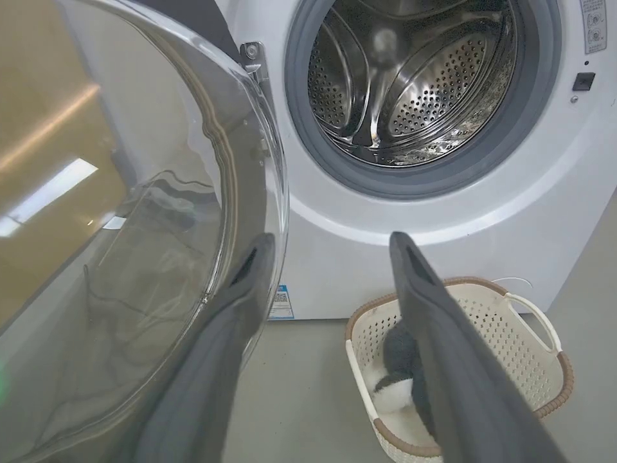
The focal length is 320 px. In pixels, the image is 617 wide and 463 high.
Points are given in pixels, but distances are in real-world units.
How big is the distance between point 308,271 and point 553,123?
1.452ft

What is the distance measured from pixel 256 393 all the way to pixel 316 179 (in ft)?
1.37

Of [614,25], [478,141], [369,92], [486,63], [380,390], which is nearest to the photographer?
[614,25]

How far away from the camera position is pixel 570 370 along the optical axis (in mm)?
392

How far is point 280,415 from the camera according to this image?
0.57 m

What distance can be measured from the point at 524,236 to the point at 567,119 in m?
0.19

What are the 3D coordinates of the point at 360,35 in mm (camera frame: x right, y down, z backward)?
(112, -431, -668)

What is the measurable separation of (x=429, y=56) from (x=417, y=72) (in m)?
0.04

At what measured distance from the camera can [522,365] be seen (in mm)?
483

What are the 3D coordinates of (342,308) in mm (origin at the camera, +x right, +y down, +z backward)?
(68, 158, -642)

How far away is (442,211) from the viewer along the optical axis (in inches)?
19.26

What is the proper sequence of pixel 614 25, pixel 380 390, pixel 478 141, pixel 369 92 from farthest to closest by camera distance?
pixel 369 92, pixel 380 390, pixel 478 141, pixel 614 25

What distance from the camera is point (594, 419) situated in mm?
466

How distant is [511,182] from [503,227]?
75mm

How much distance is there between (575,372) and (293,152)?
642 mm

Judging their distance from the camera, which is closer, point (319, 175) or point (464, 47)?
point (319, 175)

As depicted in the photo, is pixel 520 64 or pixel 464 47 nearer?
pixel 520 64

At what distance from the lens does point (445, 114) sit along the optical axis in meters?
0.73

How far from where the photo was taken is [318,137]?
43.8 cm

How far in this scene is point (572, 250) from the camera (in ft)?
1.62

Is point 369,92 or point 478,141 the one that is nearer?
point 478,141

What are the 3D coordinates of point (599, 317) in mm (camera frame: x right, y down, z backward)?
(619, 185, -603)

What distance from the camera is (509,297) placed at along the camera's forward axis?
1.650 ft
